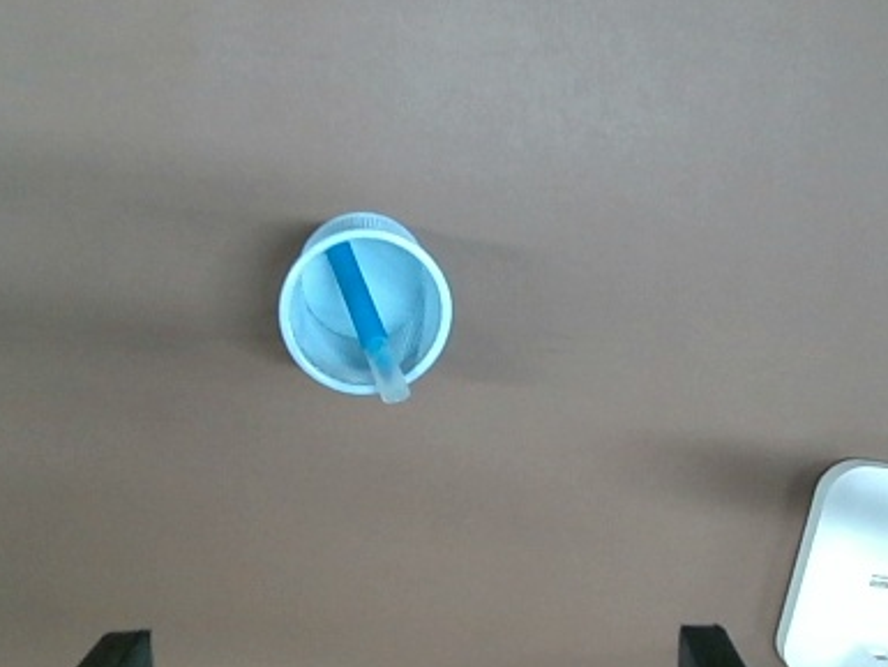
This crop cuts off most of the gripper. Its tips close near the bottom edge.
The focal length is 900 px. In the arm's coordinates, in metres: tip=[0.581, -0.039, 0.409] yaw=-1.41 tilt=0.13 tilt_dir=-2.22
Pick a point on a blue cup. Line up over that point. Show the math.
Blue cup: at (367, 305)
Going straight down, the gripper lands at: (393, 285)
Gap right in the image ≈ -0.014 m
Gap up in the image ≈ -0.002 m
Image right, in the arm's axes = (cos(yaw), sin(yaw)) = (cos(-1.41), sin(-1.41)) = (0.160, -0.987)
Image up, in the arm's axes = (-sin(yaw), cos(yaw)) = (0.987, 0.160)
Move = gap right × image right + gap up × image up = -0.014 × (0.160, -0.987) + (-0.002) × (0.987, 0.160) = (-0.004, 0.013) m
Goal = tip + move = (0.581, -0.039) + (-0.004, 0.013) = (0.577, -0.026) m
Length of the move = √((-0.004)² + 0.013²) = 0.014 m
Lined up before moving (within 0.02 m)? 0.014 < 0.02, so yes
